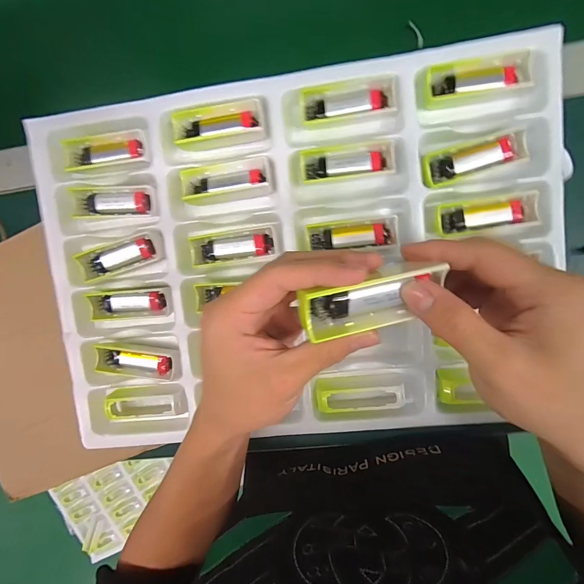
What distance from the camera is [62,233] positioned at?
1.137 ft

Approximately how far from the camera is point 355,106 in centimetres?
29.9

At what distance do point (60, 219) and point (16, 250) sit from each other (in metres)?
0.082

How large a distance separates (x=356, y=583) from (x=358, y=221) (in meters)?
0.255

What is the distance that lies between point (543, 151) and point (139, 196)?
13.82 inches

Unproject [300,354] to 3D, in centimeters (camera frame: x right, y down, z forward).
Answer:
(0.5, 3.4, 18.7)

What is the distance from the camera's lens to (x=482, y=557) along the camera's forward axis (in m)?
0.190

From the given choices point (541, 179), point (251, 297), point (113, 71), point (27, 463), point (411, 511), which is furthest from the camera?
point (113, 71)

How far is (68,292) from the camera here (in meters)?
0.349

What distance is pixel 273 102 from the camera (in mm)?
305

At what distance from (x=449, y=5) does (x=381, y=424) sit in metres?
0.979

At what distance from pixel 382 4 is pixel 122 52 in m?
0.650

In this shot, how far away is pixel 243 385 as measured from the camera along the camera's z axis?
18.5 centimetres

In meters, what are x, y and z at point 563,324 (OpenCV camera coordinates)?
(0.123, 0.015, 0.151)

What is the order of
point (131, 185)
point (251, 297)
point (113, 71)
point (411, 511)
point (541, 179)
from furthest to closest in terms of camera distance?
point (113, 71)
point (131, 185)
point (541, 179)
point (411, 511)
point (251, 297)

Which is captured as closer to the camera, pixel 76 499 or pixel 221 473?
pixel 221 473

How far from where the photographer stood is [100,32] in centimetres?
81.2

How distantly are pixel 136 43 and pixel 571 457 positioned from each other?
1.100m

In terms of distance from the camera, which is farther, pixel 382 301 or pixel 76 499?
pixel 76 499

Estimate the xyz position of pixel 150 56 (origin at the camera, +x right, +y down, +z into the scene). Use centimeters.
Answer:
(-34.9, -58.4, 90.2)

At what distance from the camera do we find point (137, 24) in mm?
861

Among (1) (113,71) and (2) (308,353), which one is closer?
(2) (308,353)

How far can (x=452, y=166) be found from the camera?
29.4cm
